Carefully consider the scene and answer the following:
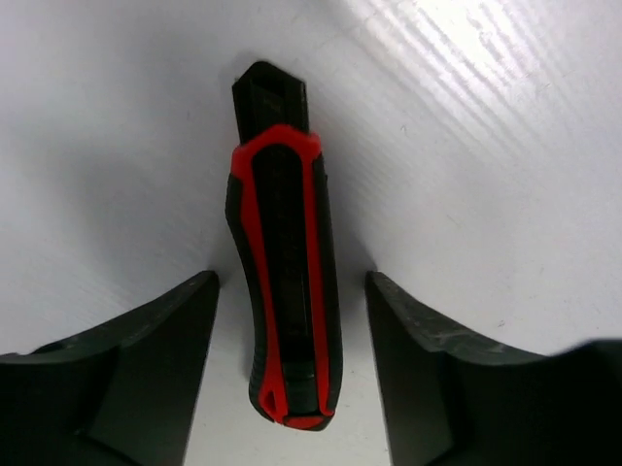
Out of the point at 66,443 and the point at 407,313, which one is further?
the point at 407,313

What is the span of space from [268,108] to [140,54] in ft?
0.137

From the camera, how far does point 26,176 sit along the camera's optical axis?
0.420 feet

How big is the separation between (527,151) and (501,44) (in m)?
0.036

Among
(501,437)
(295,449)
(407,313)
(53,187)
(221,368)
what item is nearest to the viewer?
(501,437)

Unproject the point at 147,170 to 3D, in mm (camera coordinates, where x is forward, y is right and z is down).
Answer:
(127, -52, -22)

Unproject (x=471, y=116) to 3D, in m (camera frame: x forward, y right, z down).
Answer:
(0.118, 0.052, -0.038)

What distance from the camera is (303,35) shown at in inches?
4.18

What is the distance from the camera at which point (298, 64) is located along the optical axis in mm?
110

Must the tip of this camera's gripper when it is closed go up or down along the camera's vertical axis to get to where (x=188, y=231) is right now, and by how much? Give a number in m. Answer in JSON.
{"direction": "up", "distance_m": 0.019}

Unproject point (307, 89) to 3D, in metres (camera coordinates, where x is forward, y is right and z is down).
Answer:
(0.114, 0.001, -0.044)

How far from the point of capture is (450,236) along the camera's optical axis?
14.0 cm

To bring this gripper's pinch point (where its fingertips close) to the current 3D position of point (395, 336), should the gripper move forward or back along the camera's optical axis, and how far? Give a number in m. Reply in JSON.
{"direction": "back", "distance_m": 0.046}

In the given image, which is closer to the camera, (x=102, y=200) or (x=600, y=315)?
(x=102, y=200)

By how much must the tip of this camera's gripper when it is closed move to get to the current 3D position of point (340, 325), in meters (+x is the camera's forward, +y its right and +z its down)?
(0.014, 0.021, 0.021)

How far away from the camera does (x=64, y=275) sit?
149 millimetres

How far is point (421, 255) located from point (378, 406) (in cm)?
9.2

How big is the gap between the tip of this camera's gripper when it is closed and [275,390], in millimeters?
49

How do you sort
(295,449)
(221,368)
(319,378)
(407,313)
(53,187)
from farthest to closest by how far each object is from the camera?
(295,449) → (221,368) → (319,378) → (53,187) → (407,313)

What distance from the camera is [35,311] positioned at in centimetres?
15.9

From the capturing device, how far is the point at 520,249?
0.470ft

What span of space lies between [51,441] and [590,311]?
18.9cm

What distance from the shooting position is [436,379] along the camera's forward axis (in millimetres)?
70

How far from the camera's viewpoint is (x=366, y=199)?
5.22 inches

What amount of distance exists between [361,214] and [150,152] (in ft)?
0.243

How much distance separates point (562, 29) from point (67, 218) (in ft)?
0.553

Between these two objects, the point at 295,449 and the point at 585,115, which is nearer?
the point at 585,115
